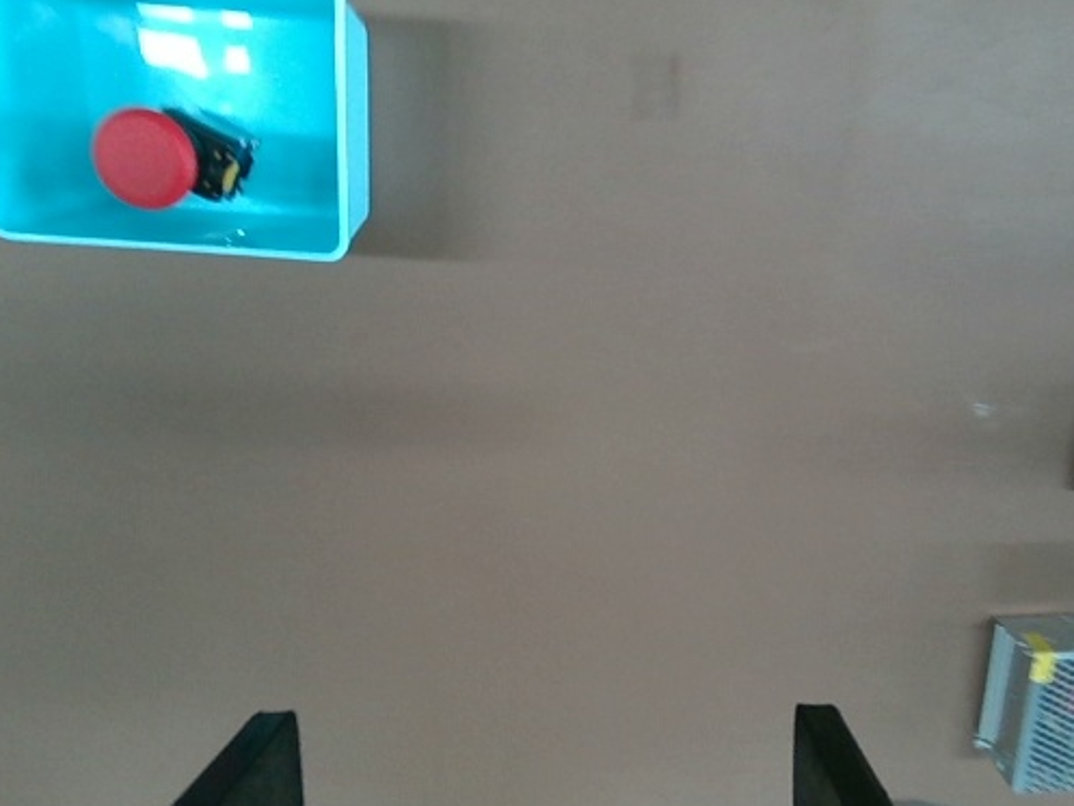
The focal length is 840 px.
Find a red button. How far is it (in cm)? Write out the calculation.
Pixel: (145, 152)
Endpoints: (111, 191), (179, 124)
Size in pixels = √((179 − 111)² + (191 − 124)²) = 95 px
Actual size ≈ 3.8 cm
Depth = focal length × actual size / size in pixels = 840 × 3.8 / 95 = 33.6 cm
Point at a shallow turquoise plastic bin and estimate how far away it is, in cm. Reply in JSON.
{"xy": [72, 35], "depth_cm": 37.1}
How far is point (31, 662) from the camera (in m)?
0.477
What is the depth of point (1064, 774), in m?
0.497
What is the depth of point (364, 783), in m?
0.515
